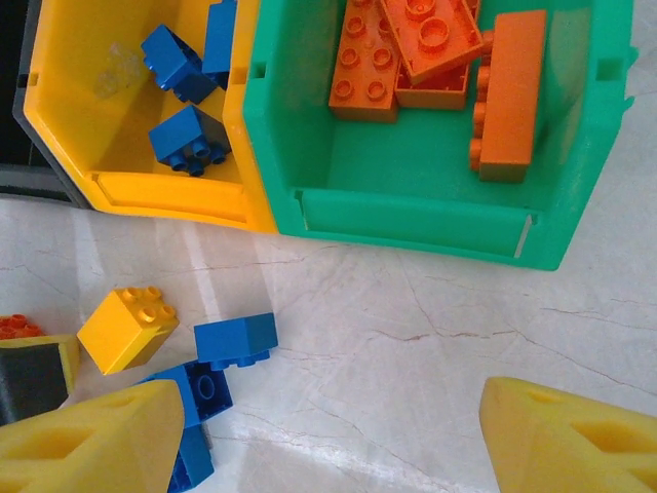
Can you tell if the green bin at (411, 222) is more than 3.2 in away from the camera? Yes or no?
Yes.
Which has the larger depth value, point (25, 263) or point (15, 383)?
Point (25, 263).
Is it point (526, 234) or point (151, 256) that's farther from the camera?
Point (151, 256).
Can you measure point (348, 475) to the green bin at (411, 222)?
5.4 in.
Determine whether point (504, 36) or point (348, 475) is closer to the camera.
Point (504, 36).
So how far away from us is point (147, 91) in this picture?
9.5 in.
